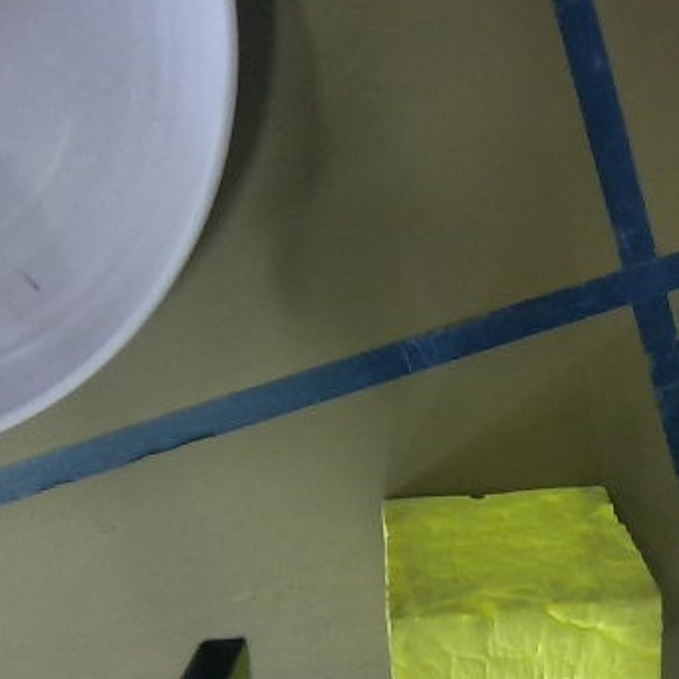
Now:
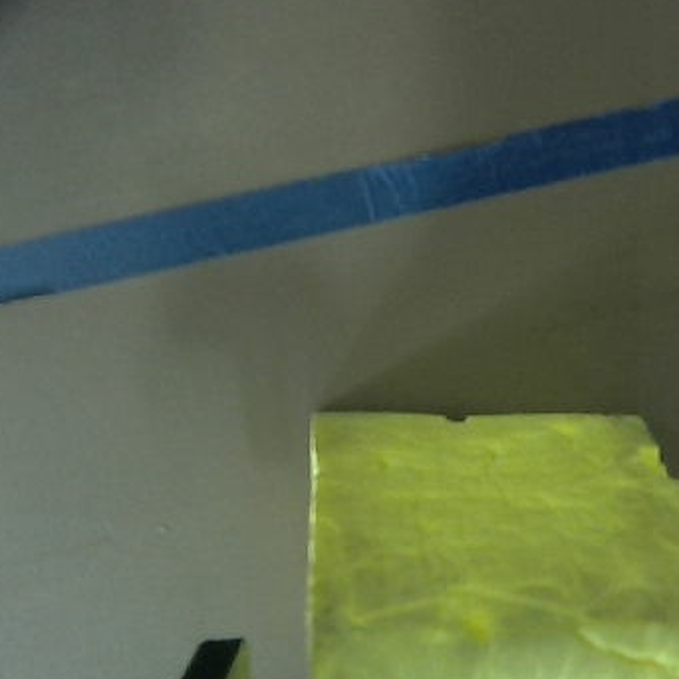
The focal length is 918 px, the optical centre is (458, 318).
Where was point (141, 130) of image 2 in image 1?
[266, 330]
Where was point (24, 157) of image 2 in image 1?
[196, 354]
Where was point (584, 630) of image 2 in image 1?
[550, 610]
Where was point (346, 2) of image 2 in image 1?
[383, 244]
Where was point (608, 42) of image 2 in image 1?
[547, 249]
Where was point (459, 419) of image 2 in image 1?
[480, 497]
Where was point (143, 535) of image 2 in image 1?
[276, 593]
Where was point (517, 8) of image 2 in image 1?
[487, 236]
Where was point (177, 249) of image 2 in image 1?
[290, 401]
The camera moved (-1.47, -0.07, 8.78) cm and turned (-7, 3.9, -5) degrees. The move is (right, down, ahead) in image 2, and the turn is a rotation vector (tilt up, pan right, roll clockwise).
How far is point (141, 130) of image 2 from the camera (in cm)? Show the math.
Match in image 1: (266, 330)
Lens distortion: small
Corrected for the turn = (266, 330) rotated by (7, -3.9, 5) degrees = (203, 197)
Parallax in y = 197 - 130 = 67 px
Pixels from centre = 197 - 318 = -121 px
Depth = (focal length * move down - pixels from centre * move ahead) / parallax = (918 * (-0.07) - (-121) * 8.78) / 67 = (-64.26 - (-1062.38)) / 67 = 998.12 / 67 = 14.9 cm
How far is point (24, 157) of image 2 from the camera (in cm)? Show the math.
Match in image 1: (196, 354)
Lens distortion: small
Corrected for the turn = (196, 354) rotated by (7, -3.9, 5) degrees = (128, 215)
Parallax in x = 128 - 24 = 104 px
Pixels from centre = 128 - 458 = -330 px
Depth = (focal length * move right - pixels from centre * move ahead) / parallax = (918 * (-1.47) - (-330) * 8.78) / 104 = (-1349.46 - (-2897.4)) / 104 = 1547.94 / 104 = 14.9 cm
